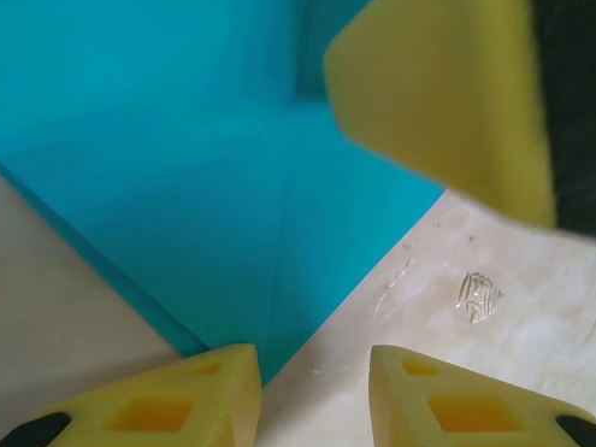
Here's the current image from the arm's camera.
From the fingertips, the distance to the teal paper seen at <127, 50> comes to 0.067 m.
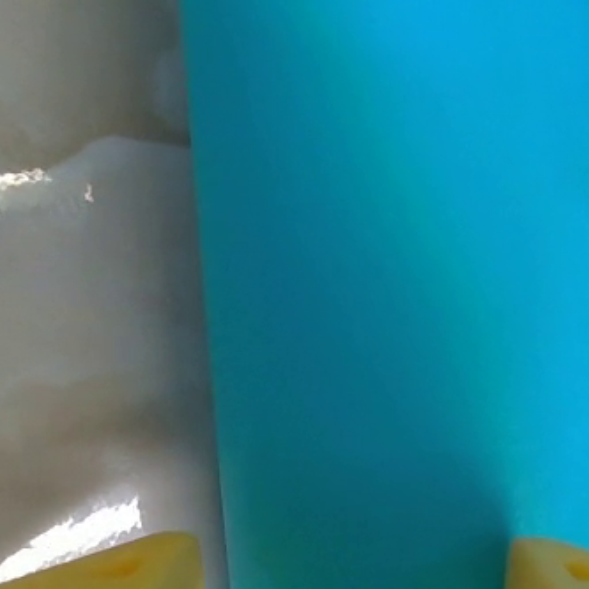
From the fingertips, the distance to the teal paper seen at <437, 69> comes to 0.067 m.
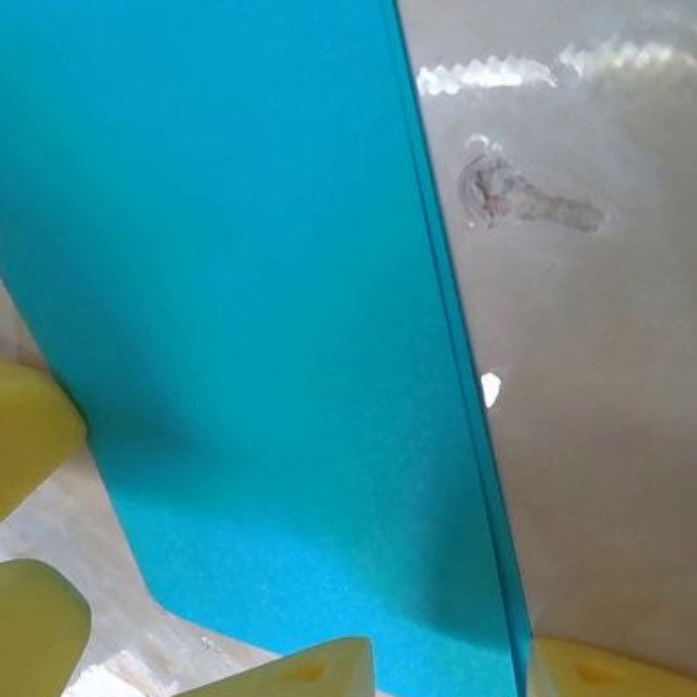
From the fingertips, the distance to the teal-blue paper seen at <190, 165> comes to 0.073 m.
